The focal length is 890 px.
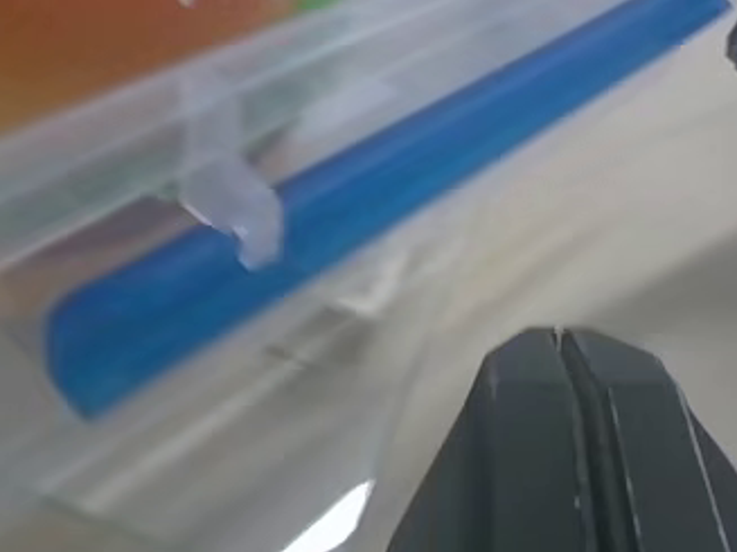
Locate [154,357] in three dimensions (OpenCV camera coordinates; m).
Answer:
(-0.027, 0.011, 0.119)

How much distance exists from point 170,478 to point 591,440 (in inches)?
4.04

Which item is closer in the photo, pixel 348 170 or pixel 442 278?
pixel 348 170

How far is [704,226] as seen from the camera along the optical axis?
210mm

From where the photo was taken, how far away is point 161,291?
0.12 meters

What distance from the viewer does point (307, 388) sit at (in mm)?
170

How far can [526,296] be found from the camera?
19.0cm

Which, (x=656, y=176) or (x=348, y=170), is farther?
(x=656, y=176)

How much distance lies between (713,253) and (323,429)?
0.10 meters

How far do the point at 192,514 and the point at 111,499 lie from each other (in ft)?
0.04

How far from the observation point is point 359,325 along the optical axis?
181mm

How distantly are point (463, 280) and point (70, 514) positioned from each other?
0.09m

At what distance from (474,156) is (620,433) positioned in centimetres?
8.7

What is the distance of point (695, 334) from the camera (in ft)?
0.63

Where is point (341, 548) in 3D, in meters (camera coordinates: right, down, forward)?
(-0.004, 0.046, 0.151)

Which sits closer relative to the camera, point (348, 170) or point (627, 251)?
point (348, 170)

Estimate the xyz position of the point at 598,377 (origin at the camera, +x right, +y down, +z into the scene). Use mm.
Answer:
(20, 9, 77)

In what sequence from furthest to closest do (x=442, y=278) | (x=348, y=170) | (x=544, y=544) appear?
(x=442, y=278), (x=348, y=170), (x=544, y=544)

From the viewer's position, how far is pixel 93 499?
0.499ft

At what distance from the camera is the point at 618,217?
0.681 feet

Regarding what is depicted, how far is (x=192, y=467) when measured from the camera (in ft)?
0.52

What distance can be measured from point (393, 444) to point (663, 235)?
88mm

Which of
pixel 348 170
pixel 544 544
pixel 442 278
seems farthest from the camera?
pixel 442 278
